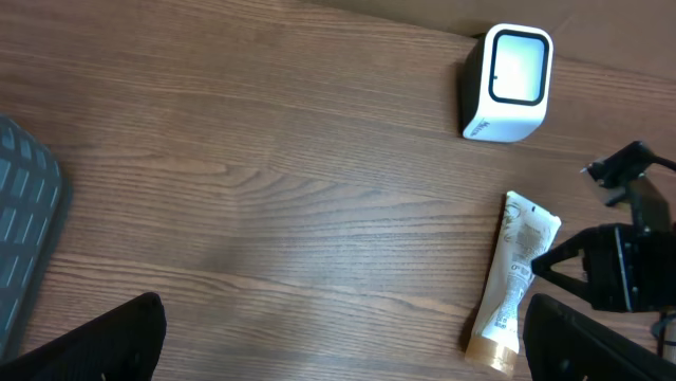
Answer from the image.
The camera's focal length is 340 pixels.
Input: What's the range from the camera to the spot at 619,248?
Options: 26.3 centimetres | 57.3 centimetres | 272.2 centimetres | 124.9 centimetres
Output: 26.3 centimetres
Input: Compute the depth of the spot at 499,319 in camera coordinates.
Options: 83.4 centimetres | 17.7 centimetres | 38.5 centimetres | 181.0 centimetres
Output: 38.5 centimetres
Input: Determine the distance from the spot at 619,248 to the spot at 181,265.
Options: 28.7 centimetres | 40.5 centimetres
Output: 40.5 centimetres
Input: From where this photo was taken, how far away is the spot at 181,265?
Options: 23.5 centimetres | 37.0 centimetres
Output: 37.0 centimetres
